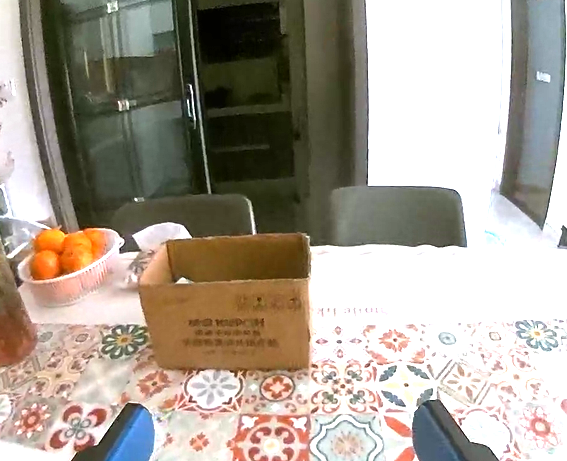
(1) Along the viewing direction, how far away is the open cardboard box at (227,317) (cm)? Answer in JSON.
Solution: {"answer_cm": 50.5}
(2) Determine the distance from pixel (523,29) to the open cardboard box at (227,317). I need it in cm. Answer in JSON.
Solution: {"answer_cm": 419.2}
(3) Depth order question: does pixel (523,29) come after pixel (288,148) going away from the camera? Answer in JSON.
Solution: {"answer": true}
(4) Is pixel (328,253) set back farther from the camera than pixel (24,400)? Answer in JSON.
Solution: {"answer": true}
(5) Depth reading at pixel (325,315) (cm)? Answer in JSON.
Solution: {"answer_cm": 66.7}
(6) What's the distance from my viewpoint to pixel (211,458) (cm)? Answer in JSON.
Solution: {"answer_cm": 40.6}
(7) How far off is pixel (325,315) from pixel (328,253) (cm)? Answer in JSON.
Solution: {"answer_cm": 23.3}
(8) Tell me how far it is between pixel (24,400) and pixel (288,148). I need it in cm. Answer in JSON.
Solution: {"answer_cm": 168.7}
